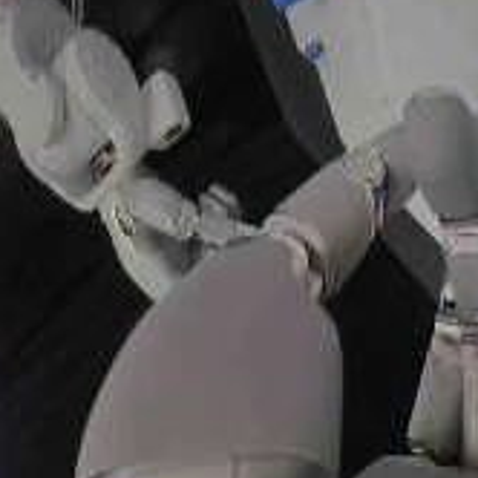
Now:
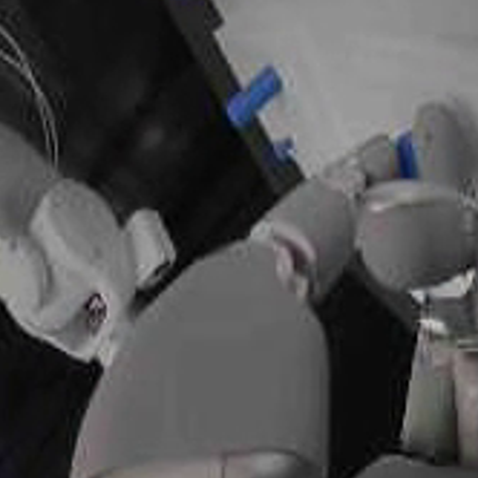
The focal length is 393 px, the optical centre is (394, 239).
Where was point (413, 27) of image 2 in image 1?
out of view
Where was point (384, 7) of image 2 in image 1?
out of view
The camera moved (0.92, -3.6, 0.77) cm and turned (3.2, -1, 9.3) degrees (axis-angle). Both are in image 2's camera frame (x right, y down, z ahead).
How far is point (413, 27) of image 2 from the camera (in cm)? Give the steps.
Match in image 1: out of view, so can't triangulate
Depth ≈ 11.8 cm
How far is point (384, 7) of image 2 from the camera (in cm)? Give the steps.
Match in image 1: out of view, so can't triangulate
Depth ≈ 12.3 cm
